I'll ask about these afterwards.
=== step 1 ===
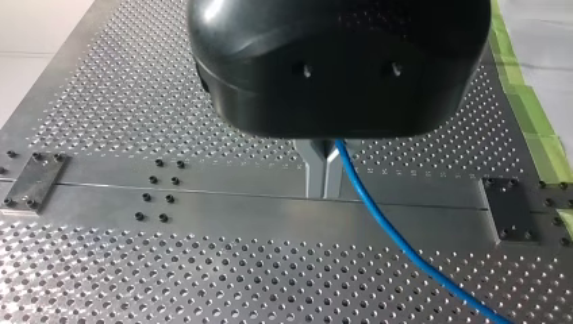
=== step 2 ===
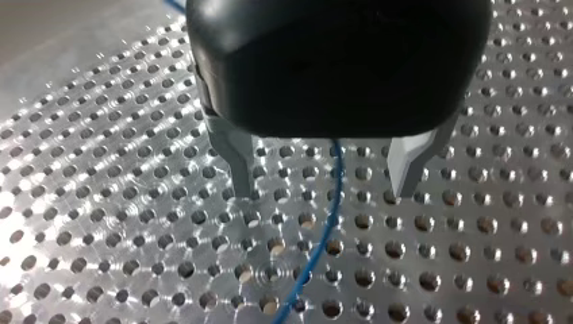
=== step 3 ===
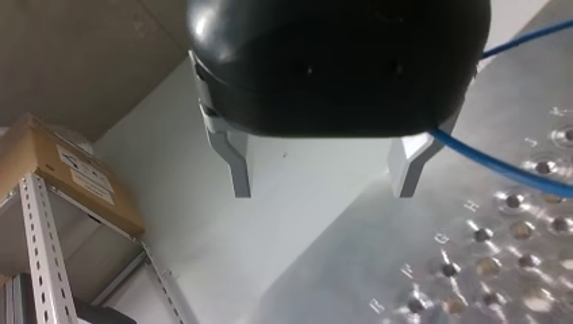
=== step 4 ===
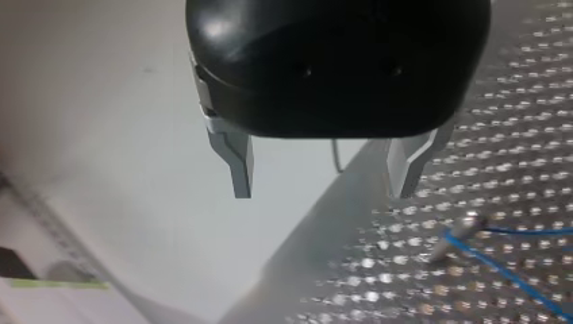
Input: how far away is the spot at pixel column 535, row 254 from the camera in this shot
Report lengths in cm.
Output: 33.9 cm
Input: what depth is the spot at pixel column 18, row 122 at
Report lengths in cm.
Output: 134.2 cm
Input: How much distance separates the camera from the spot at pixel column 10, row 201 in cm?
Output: 125.2 cm
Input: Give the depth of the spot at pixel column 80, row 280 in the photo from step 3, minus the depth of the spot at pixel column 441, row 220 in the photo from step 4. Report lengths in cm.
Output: 94.6 cm
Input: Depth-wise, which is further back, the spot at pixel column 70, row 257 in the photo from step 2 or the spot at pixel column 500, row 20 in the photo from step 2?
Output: The spot at pixel column 500, row 20 in the photo from step 2
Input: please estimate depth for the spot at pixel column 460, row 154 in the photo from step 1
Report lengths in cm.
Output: 59.8 cm
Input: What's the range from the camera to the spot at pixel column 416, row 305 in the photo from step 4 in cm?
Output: 34.5 cm
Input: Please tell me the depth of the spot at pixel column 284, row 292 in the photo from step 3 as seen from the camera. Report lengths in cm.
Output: 20.1 cm
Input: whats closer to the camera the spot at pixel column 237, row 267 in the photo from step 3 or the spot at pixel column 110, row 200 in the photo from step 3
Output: The spot at pixel column 237, row 267 in the photo from step 3
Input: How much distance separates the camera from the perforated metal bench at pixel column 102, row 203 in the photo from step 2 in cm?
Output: 22.8 cm
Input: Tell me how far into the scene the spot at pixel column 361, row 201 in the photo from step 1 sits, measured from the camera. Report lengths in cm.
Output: 54.1 cm
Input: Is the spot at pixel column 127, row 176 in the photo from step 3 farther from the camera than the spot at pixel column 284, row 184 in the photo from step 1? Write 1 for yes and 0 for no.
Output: 1
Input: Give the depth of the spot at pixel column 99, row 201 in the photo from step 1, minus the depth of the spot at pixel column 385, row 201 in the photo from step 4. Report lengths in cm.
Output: 15.9 cm
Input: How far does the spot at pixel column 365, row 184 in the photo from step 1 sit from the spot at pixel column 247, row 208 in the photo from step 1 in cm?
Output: 16.3 cm
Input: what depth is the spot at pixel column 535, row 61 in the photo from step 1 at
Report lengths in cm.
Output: 75.1 cm
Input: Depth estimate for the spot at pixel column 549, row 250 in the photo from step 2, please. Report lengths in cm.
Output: 18.4 cm
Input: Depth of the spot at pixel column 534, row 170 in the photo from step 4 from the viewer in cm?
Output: 35.8 cm
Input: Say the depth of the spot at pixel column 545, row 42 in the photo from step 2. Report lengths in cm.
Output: 25.5 cm
